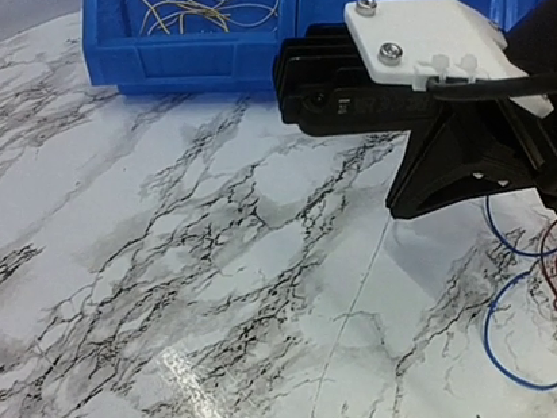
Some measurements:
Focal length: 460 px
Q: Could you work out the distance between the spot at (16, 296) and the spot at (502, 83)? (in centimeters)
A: About 26.3 cm.
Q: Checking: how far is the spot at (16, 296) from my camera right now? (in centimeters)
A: About 23.6 cm.
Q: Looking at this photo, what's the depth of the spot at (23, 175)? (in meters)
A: About 0.298 m.
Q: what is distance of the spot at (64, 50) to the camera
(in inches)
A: About 16.1 in.
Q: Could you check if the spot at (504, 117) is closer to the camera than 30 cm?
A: Yes.
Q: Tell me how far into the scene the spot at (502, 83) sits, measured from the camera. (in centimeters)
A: About 11.8 cm.
